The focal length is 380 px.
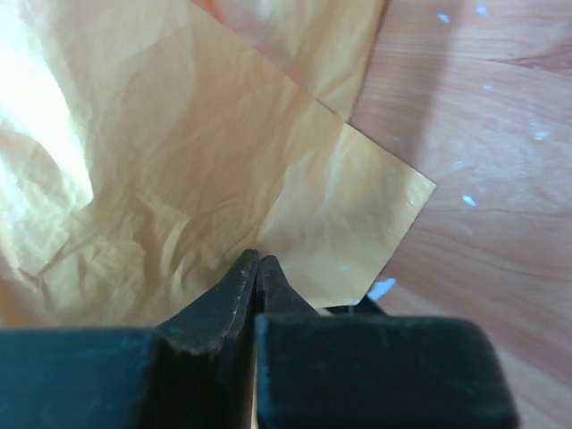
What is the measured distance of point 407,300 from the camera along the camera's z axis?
136mm

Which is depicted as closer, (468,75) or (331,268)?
(468,75)

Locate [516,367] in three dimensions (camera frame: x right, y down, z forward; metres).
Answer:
(0.067, 0.044, 0.112)

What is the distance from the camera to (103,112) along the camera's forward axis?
0.117m

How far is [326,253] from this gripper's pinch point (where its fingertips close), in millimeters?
26

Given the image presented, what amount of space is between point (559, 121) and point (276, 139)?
84mm

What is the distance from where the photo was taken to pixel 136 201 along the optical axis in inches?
5.06

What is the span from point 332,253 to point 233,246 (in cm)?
3.8

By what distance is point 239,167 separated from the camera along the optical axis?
0.451ft

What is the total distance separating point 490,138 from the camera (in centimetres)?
10.9

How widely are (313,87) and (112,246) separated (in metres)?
0.090

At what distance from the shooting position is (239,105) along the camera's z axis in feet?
0.429

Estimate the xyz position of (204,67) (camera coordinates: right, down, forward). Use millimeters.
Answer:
(-27, -48, 123)

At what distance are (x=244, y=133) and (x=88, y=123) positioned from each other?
0.163 ft

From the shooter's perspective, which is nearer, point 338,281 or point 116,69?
point 116,69

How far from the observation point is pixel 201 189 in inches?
5.33

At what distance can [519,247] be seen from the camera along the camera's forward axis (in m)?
0.107

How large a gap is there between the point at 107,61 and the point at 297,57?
0.062m

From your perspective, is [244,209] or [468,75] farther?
[244,209]

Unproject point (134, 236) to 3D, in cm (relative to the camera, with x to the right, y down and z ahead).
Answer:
(-5.3, 0.8, 13.2)

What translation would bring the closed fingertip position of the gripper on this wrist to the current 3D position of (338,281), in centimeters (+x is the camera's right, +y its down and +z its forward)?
(3.1, 0.9, 0.2)

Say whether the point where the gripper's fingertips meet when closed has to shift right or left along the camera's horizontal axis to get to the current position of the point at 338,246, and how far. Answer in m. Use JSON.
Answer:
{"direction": "right", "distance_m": 0.030}

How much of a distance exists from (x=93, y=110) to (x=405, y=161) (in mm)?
101

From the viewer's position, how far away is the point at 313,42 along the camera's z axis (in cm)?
13.4

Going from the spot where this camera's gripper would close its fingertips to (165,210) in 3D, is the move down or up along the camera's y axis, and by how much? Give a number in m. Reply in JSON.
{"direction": "up", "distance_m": 0.019}
